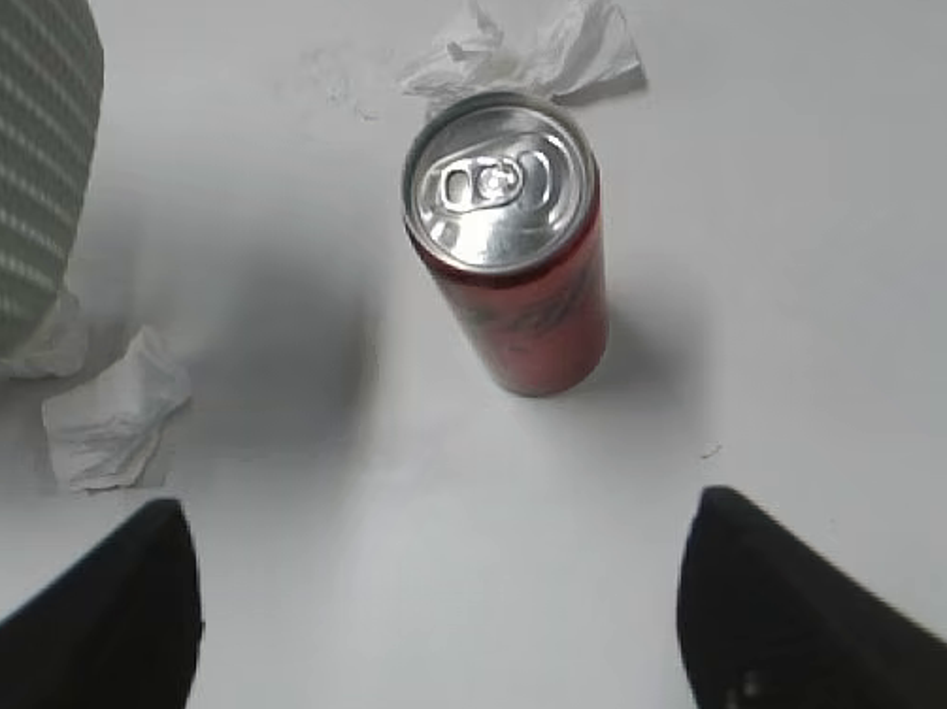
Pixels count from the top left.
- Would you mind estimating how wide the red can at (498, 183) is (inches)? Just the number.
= 2.0
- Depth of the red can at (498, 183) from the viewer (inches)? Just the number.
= 9.9
